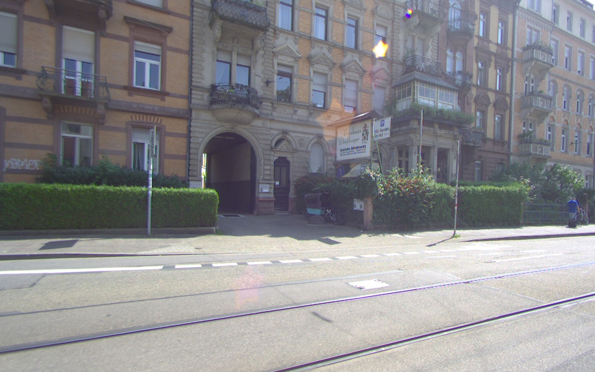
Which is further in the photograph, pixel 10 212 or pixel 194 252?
pixel 10 212

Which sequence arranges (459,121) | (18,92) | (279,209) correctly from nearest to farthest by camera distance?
(18,92)
(279,209)
(459,121)

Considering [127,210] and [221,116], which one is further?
[221,116]

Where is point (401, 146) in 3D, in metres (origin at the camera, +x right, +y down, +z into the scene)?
(6.86, -2.47, 22.22)

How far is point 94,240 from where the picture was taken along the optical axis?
8.91m

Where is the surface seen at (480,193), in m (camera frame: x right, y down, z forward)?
(9.09, 0.37, 16.53)

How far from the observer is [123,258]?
23.8 feet

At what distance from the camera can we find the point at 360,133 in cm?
1432

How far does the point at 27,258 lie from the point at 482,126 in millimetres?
28403

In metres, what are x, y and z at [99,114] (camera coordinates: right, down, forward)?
(-7.85, -2.71, 13.71)

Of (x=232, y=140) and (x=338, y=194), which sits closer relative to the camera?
(x=338, y=194)

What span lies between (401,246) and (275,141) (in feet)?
40.0

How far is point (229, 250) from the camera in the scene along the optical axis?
8.38 meters

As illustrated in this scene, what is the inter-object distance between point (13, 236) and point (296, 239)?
738 cm

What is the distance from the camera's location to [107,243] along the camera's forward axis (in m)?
8.70

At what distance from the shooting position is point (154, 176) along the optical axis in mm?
14481

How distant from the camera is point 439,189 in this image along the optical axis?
49.8ft

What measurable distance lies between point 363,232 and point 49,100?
42.5 feet

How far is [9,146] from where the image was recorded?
13.1 metres

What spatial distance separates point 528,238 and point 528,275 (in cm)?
798

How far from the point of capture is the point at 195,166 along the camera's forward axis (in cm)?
1609

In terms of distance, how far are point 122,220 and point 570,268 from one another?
11.4 m

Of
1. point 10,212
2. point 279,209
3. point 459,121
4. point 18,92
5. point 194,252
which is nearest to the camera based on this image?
point 194,252
